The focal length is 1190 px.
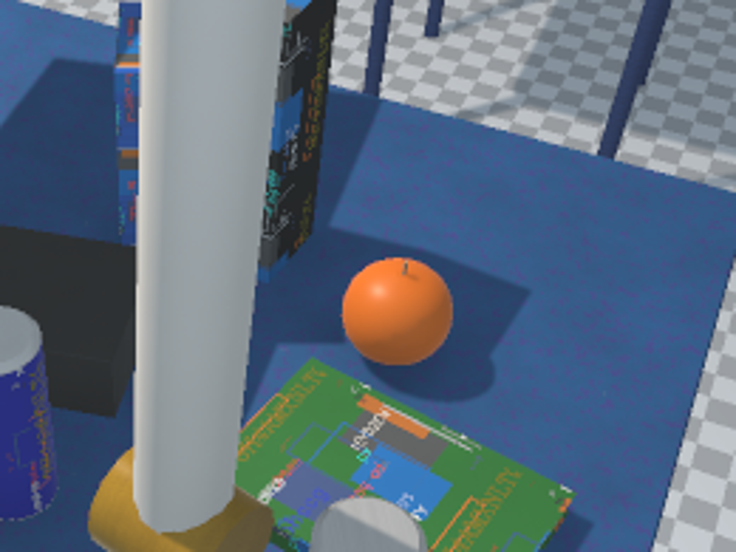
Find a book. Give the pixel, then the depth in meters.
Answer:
[414, 468], 0.729 meters

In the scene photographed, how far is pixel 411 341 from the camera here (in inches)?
30.75

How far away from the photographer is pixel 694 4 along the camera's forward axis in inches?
99.09

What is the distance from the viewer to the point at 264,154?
1.435ft

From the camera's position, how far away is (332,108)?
1.043 metres

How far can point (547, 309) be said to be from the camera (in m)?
0.880

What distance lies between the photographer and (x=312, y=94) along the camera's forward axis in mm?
811

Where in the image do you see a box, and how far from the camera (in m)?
(24, 276), 0.769 m

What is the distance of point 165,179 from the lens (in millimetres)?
428

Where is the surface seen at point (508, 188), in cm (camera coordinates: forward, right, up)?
(98.3, 10.7, 6.7)

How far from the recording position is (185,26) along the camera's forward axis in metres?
0.389

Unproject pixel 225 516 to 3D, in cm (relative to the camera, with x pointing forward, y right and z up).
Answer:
(55.1, -6.6, -11.3)
